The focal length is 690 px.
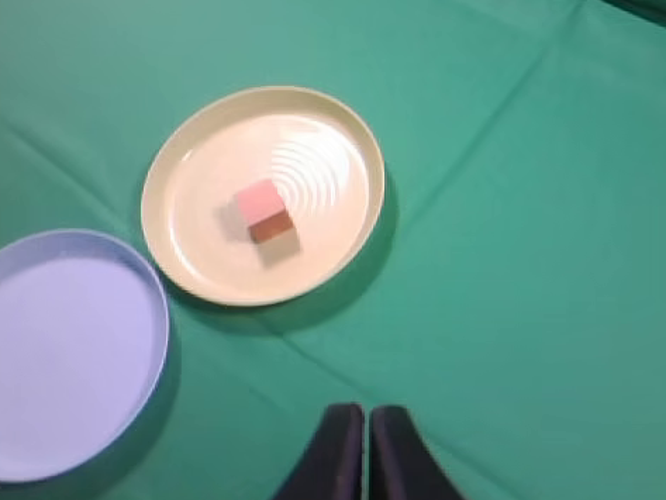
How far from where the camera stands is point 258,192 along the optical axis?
53.7cm

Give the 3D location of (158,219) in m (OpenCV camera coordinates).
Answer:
(-0.140, -0.025, 0.565)

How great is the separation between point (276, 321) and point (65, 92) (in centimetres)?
32.7

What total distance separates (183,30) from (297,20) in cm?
11.2

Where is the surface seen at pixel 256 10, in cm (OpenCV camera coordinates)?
(-7.1, -22.6, 65.8)

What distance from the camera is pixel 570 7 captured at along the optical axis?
1.903ft

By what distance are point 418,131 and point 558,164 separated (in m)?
0.114

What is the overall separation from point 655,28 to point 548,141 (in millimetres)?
134

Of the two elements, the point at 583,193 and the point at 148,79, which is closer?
the point at 583,193

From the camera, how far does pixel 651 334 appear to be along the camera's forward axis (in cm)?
46.4

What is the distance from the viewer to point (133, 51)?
0.671 meters

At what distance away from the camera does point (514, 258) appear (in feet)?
1.658

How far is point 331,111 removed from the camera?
0.568 meters

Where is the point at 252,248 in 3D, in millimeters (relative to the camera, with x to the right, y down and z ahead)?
(-62, -1, 541)

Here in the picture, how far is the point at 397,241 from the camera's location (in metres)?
0.530

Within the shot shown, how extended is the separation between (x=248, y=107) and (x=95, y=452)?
0.294 m

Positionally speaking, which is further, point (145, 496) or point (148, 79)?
point (148, 79)

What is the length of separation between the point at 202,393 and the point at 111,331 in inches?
3.34

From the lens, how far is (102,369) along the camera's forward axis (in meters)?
0.518

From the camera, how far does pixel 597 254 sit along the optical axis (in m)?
0.493
